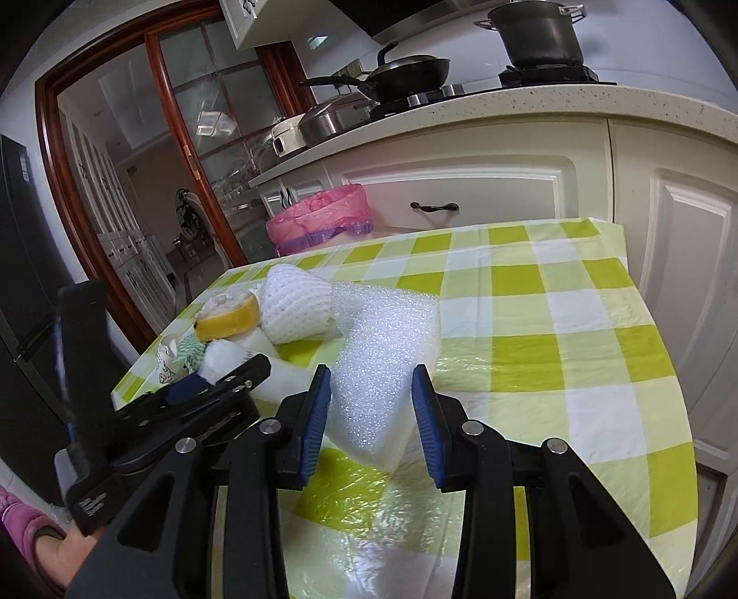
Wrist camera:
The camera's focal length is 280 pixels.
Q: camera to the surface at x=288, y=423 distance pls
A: Approx. 8.2 centimeters.
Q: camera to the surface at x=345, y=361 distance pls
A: Approx. 13.2 centimeters.
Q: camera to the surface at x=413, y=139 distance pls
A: Approx. 49.4 centimeters.
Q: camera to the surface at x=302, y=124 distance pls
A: Approx. 103.6 centimeters.
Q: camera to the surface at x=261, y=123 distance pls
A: Approx. 139.7 centimeters.
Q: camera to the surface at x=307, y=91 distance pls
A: Approx. 135.8 centimeters.
